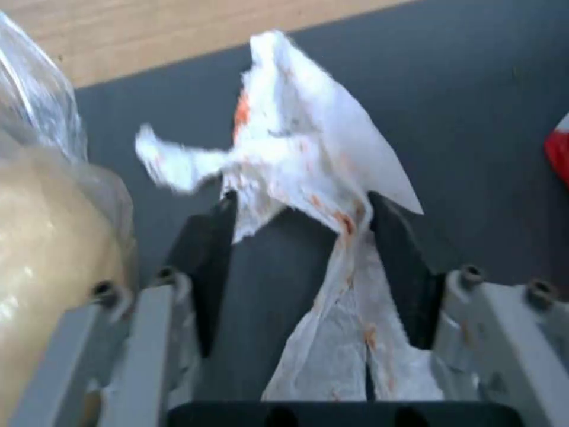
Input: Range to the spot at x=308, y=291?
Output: 13.1 cm.
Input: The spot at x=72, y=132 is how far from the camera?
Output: 15.0 cm.
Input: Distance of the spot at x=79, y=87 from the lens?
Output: 16.5 cm.
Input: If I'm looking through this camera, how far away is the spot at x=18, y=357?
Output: 7.7 cm.
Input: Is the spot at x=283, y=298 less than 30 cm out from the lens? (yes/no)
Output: Yes.
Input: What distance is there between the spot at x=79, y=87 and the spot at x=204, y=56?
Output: 7.2 cm.
